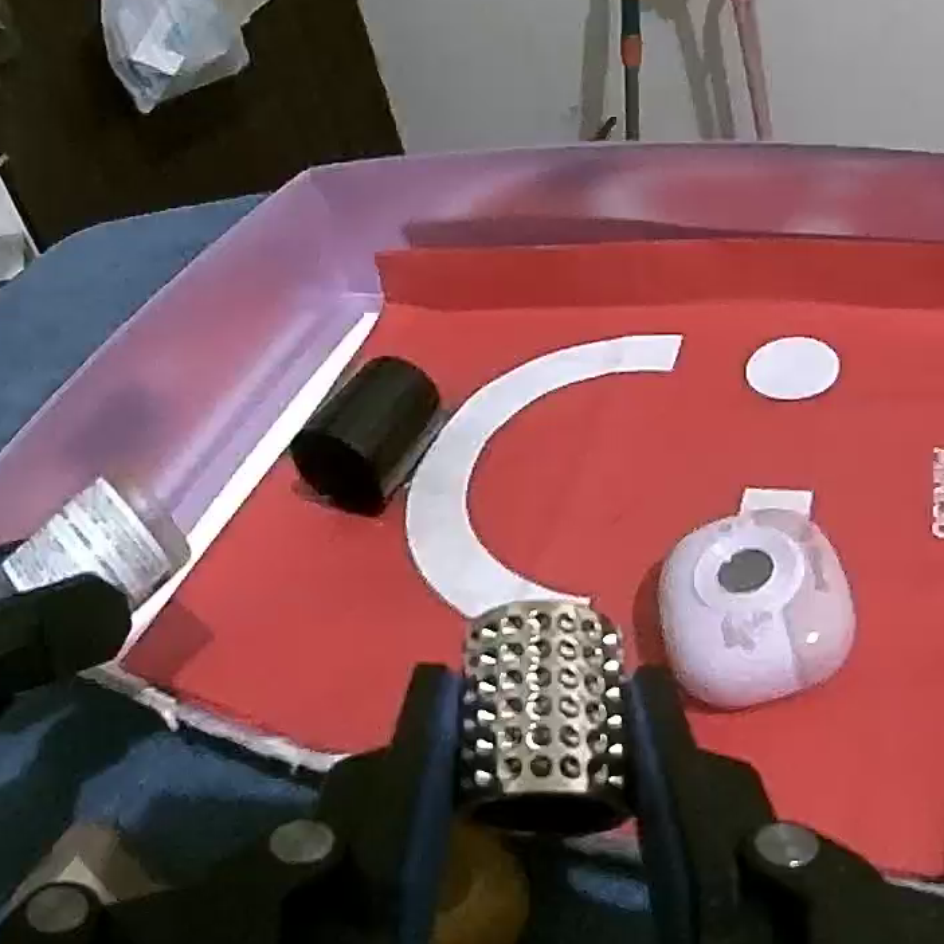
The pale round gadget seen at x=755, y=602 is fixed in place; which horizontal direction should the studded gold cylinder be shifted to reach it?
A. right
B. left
A
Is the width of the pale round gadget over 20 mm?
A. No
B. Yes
B
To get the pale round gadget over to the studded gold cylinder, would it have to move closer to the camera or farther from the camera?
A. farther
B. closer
B
